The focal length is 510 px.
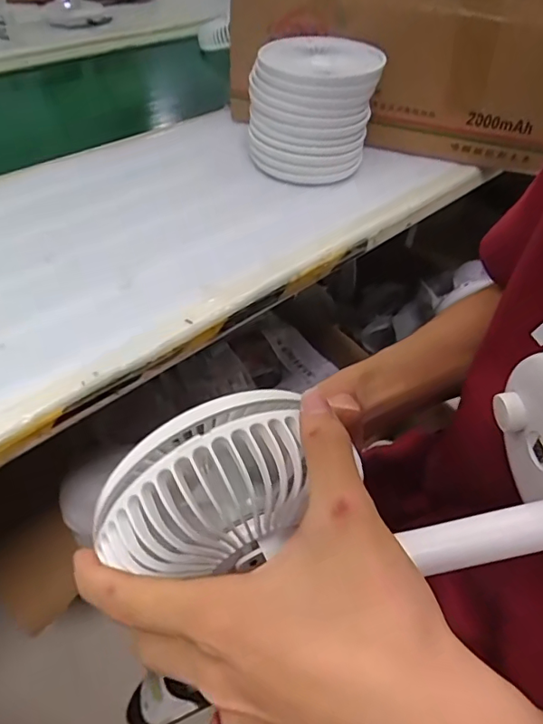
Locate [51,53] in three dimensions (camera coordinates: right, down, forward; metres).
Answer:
(-0.370, -0.517, 0.861)

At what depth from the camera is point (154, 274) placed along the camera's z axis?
0.468 m

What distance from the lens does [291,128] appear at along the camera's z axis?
53.3 cm

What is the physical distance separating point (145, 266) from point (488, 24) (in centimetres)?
43.6

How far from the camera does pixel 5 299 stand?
1.408ft

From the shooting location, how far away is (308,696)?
16.6 centimetres

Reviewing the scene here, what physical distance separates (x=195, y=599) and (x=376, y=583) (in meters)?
0.064

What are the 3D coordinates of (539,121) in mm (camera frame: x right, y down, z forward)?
(306, -274, 585)

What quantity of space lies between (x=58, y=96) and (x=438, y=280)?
2.778 feet

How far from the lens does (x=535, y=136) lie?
59.4cm

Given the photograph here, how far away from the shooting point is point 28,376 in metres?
0.376

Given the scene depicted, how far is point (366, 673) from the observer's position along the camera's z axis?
162mm

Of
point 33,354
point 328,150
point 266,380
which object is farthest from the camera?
point 266,380

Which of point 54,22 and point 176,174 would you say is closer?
point 176,174

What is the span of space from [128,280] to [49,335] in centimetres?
9.0

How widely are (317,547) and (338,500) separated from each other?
18mm

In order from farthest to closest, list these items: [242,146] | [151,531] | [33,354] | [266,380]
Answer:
[266,380], [242,146], [33,354], [151,531]

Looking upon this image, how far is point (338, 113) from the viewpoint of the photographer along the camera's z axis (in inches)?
21.11

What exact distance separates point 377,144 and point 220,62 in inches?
16.26

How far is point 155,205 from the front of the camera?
53.7 centimetres

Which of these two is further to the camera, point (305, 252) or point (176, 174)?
point (176, 174)

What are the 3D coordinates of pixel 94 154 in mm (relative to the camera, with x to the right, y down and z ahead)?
(-207, -244, 601)

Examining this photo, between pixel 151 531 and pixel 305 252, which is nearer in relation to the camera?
pixel 151 531
